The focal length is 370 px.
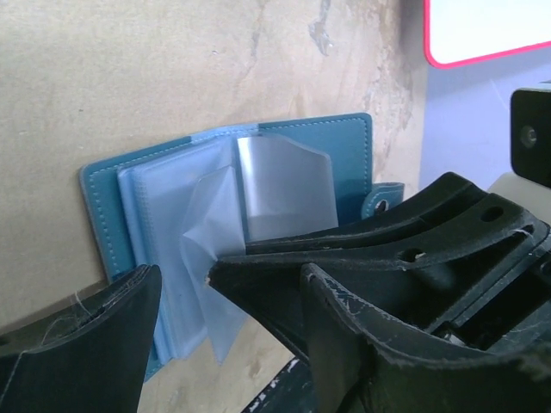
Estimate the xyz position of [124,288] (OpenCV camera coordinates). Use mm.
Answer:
(-46, 25, 108)

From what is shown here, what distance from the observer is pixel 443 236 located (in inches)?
5.78

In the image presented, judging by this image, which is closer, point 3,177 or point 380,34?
point 3,177

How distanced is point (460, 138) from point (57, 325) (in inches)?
24.22

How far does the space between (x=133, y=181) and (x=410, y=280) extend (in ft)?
0.38

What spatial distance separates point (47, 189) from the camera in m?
0.12

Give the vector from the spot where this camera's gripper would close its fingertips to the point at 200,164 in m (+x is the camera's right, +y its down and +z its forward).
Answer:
(-0.015, -0.045, 0.016)

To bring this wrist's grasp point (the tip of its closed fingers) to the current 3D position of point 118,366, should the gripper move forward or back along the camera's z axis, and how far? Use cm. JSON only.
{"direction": "back", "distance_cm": 5.3}

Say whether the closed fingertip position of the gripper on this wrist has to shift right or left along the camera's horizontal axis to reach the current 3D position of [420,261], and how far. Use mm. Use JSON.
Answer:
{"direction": "right", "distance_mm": 72}

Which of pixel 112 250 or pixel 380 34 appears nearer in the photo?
pixel 112 250

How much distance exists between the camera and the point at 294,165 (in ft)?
0.62

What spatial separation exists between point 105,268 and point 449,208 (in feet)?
0.48

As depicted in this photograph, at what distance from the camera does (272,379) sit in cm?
27.8

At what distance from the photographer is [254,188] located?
18.6 centimetres

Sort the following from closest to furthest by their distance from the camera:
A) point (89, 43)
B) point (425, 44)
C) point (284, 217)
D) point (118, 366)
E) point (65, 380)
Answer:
point (65, 380)
point (118, 366)
point (89, 43)
point (284, 217)
point (425, 44)

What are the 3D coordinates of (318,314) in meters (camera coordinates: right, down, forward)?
(0.013, 0.032, 0.112)

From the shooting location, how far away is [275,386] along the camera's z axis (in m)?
0.28

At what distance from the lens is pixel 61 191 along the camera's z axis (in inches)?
4.96

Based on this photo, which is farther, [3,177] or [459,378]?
[3,177]

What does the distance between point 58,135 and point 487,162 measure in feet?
1.96

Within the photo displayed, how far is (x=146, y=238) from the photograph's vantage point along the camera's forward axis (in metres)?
0.15

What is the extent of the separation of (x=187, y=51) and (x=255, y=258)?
9.9cm

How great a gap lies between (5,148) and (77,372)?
7.8cm

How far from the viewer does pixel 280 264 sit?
0.488ft

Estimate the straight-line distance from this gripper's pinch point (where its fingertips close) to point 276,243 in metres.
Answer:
0.03

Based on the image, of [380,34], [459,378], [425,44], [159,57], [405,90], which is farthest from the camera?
[405,90]

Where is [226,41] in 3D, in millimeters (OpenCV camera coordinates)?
(-25, -85, 189)
